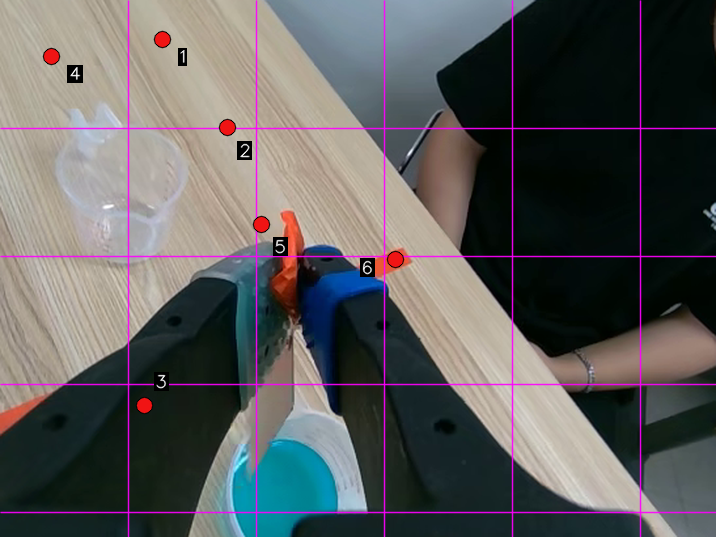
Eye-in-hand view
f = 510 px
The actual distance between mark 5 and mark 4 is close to 29 cm.
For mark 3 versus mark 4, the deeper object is mark 4.
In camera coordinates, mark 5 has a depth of 50 cm.
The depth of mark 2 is 55 cm.
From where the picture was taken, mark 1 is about 59 cm away.
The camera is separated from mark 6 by 54 cm.
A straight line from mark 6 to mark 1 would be 38 cm long.
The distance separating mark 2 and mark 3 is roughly 52 cm.
